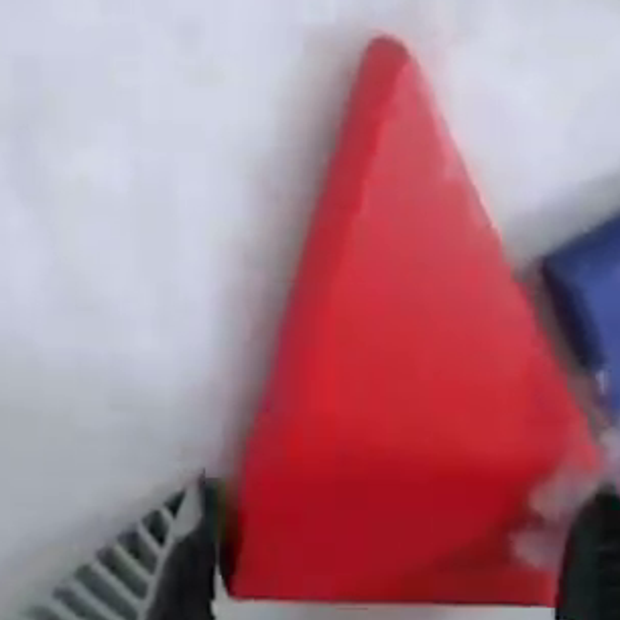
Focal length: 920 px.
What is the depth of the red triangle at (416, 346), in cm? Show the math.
Physical span ≈ 3.7 cm
Endpoints: (287, 309), (568, 390)
Span in the image = √((568 - 287)² + (390 - 309)²) = 292 px
Distance = focal length · physical span / span in the image = 920 · 3.7 / 292 = 11.7 cm
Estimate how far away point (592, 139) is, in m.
0.11
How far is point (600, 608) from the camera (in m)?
0.10
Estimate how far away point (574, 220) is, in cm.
11.2
